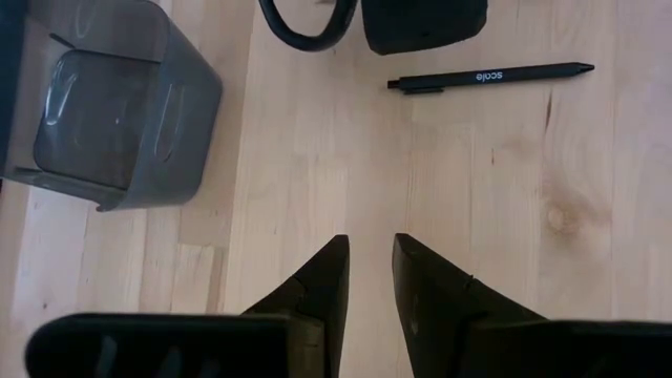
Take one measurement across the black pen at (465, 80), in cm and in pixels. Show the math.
Actual size ≈ 14.8 cm
Endpoints: (387, 87), (593, 69)
Size in the image = √((593 − 387)² + (87 − 69)²) = 207 px
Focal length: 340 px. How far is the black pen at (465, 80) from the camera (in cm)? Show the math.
Distance = focal length × actual size ÷ size in the image = 340 × 14.8 ÷ 207 = 24.3 cm
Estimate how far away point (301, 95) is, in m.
0.28
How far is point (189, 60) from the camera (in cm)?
23.7
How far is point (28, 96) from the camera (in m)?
0.32
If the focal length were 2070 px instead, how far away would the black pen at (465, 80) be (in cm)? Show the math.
Distance = focal length × actual size ÷ size in the image = 2070 × 14.8 ÷ 207 = 148.0 cm
